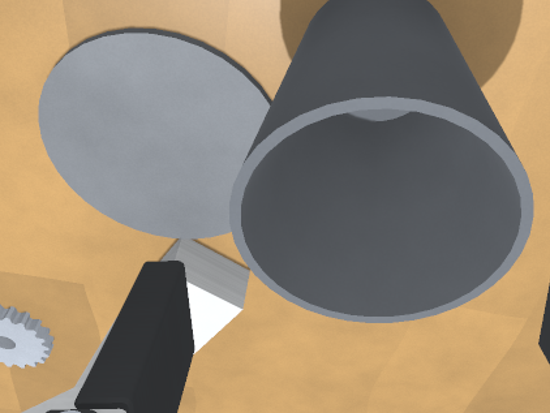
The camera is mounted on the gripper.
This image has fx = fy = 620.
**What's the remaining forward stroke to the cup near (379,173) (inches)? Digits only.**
4.3

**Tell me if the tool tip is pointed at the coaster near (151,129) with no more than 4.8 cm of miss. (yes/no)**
no

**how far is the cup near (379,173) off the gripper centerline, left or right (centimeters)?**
1.4 to the right

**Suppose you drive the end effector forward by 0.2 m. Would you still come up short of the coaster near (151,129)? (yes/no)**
no

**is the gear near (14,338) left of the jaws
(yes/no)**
yes

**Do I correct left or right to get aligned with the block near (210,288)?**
left

